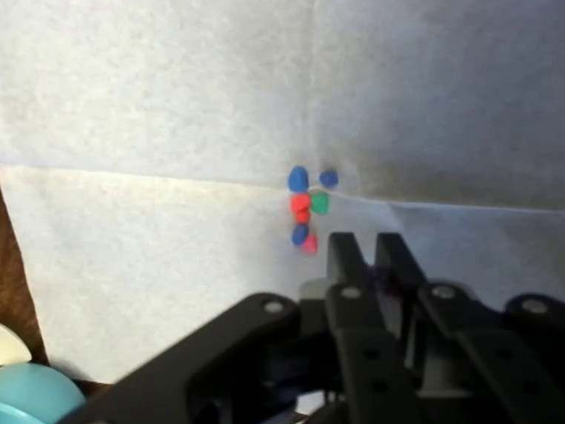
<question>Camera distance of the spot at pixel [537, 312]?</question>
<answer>roughly 12 cm</answer>
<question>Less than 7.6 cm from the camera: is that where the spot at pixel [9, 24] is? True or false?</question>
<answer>false</answer>
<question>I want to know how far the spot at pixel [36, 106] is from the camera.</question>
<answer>roughly 20 cm</answer>
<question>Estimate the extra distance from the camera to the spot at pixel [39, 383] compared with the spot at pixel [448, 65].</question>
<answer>roughly 7 cm</answer>
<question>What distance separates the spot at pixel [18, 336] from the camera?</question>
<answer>roughly 26 cm</answer>
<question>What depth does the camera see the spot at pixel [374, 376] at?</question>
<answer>roughly 9 cm</answer>
